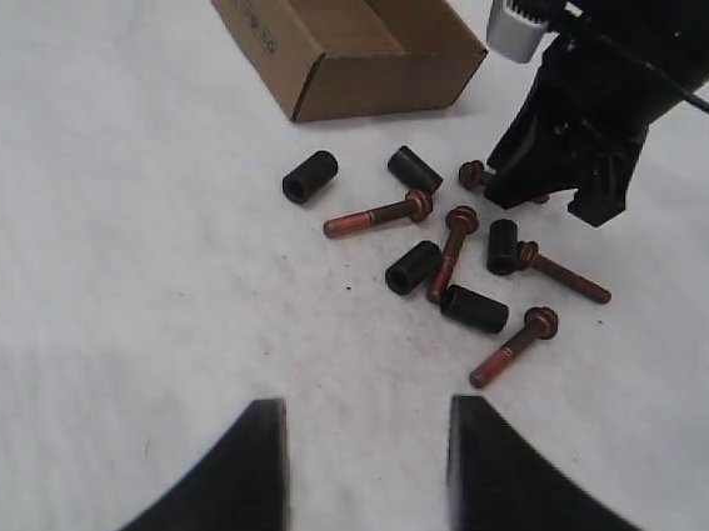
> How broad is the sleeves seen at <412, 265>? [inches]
0.7 in.
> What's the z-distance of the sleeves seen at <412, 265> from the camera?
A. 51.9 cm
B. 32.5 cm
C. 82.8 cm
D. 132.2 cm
B
